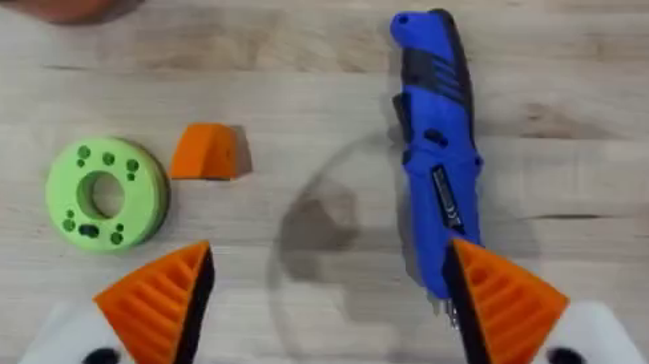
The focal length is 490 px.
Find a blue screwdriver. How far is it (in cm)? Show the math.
Pixel: (435, 101)
Opposite edges: (405, 172), (482, 162)
Size in pixels = sqrt((482 - 405)^2 + (172 - 162)^2) = 78 px
Physical size: about 5.4 cm
Distance from the camera = focal length * physical size / size in pixels = 490 * 5.4 / 78 = 33.9 cm
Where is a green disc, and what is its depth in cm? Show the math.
Pixel: (95, 157)
Opposite edges: (47, 195), (168, 195)
Size in pixels = 168 - 47 = 121 px
Physical size: about 9.1 cm
Distance from the camera = focal length * physical size / size in pixels = 490 * 9.1 / 121 = 36.9 cm
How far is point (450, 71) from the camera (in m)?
0.330
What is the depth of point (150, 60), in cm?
37.7
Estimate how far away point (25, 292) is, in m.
0.402
